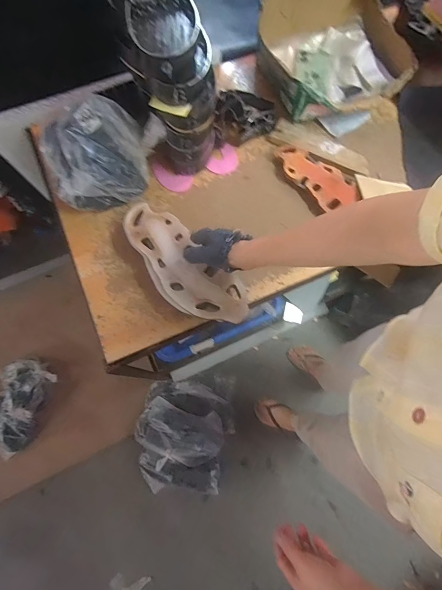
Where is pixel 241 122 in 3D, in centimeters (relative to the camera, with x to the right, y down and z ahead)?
(4.5, -38.1, 70.6)

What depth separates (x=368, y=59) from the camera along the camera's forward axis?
76.2 cm

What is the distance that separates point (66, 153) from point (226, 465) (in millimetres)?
1094

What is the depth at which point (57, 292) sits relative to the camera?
137.9 cm

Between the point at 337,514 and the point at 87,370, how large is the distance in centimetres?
106.0

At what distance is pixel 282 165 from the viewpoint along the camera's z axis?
27.26 inches

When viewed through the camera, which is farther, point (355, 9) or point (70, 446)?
point (70, 446)

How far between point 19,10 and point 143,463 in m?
1.29

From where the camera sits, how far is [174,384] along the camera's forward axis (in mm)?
1164

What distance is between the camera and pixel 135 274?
641mm

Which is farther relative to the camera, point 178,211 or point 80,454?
point 80,454

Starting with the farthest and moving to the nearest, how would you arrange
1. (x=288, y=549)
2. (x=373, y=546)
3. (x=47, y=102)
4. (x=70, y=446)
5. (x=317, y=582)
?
(x=70, y=446) → (x=373, y=546) → (x=47, y=102) → (x=288, y=549) → (x=317, y=582)

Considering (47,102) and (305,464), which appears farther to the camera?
(305,464)

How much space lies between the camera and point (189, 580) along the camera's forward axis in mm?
1103

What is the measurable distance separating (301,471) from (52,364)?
1029 mm

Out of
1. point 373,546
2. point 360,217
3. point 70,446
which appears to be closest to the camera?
point 360,217

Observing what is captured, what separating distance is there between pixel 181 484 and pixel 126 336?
757 millimetres

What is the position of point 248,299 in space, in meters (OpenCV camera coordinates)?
(0.053, 0.010, 0.618)

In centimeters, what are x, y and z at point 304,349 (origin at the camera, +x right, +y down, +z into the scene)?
(33.3, 21.9, 127.3)

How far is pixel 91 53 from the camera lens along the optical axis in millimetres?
748

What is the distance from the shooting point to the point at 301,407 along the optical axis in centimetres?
122.4

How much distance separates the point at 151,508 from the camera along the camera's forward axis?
1231mm

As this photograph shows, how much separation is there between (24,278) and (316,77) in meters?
1.31
